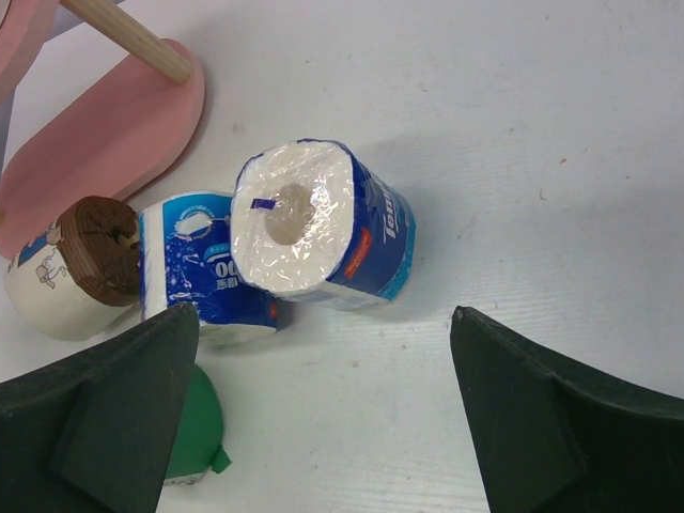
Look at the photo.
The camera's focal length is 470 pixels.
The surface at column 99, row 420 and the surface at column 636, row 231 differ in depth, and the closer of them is the surface at column 99, row 420.
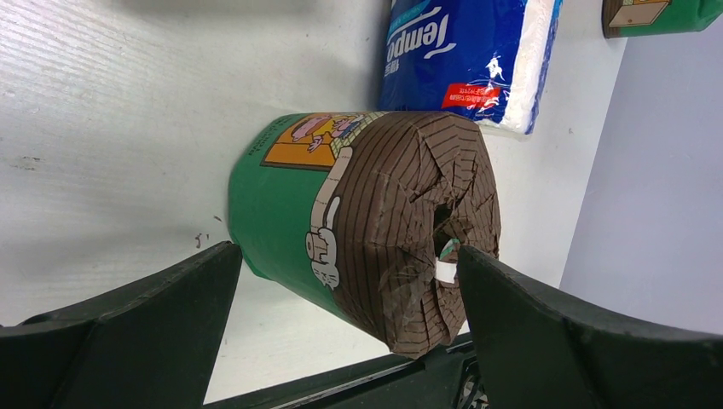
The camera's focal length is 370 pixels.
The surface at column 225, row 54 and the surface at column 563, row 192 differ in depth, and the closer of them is the surface at column 225, row 54.
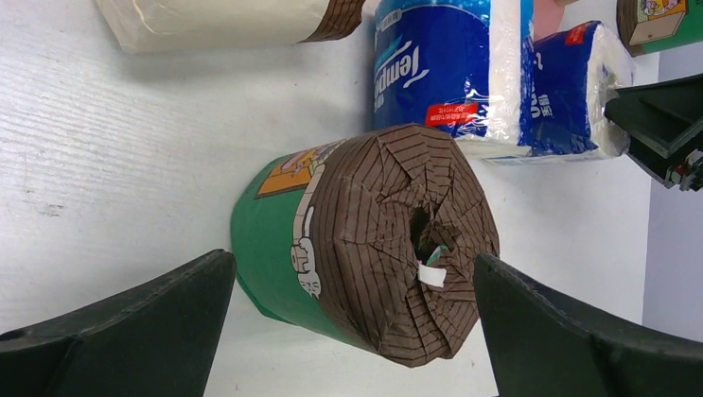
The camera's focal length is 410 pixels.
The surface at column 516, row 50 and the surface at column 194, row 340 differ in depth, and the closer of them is the surface at column 194, row 340.
